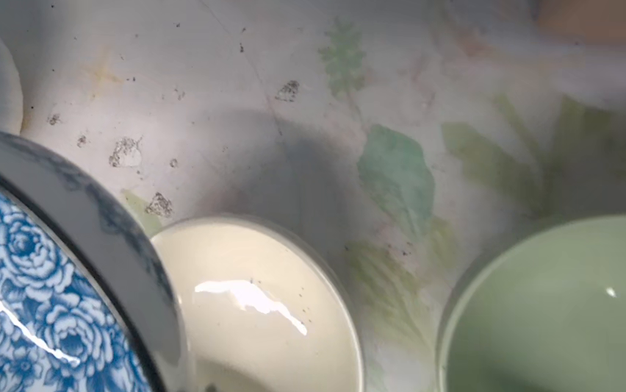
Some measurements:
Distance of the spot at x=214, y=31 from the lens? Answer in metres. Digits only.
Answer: 0.266
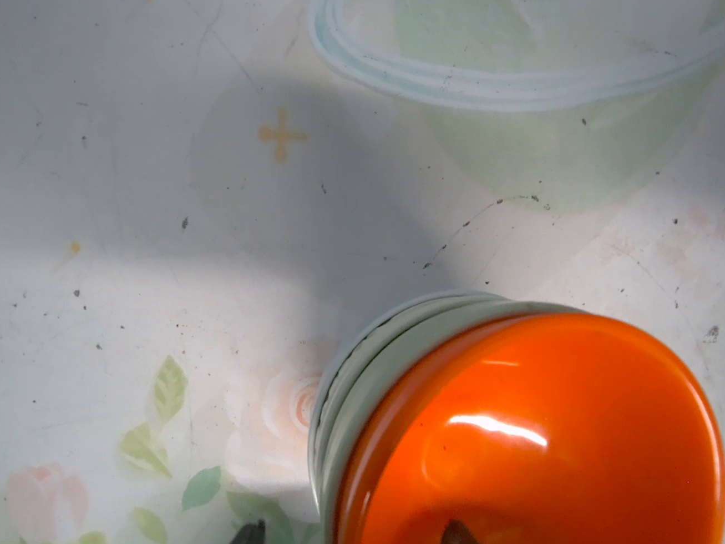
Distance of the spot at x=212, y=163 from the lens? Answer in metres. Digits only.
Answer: 0.190
